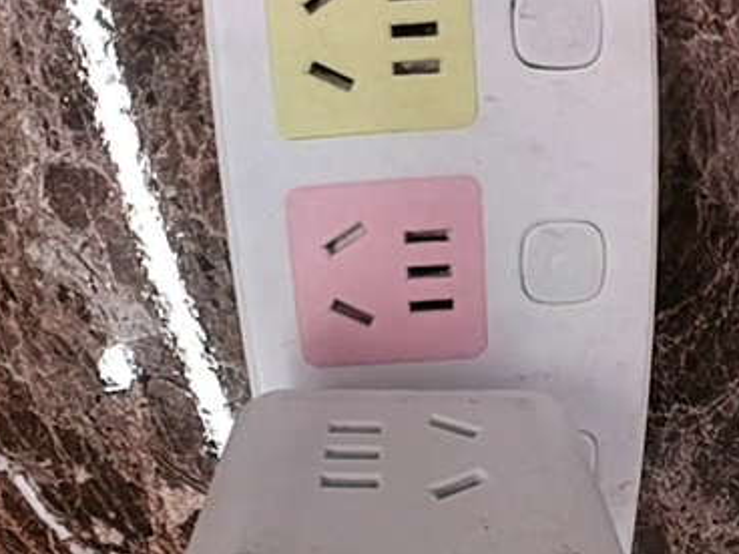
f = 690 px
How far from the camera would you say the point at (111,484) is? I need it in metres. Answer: 0.173 m
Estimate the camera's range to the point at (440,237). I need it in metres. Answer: 0.119 m
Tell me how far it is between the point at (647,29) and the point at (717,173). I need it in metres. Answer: 0.051 m
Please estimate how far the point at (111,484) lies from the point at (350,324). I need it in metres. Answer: 0.097 m
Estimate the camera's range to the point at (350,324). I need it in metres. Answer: 0.123 m
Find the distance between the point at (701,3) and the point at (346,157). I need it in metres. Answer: 0.087 m
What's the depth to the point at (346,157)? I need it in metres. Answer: 0.115 m
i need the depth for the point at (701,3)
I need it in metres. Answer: 0.130 m
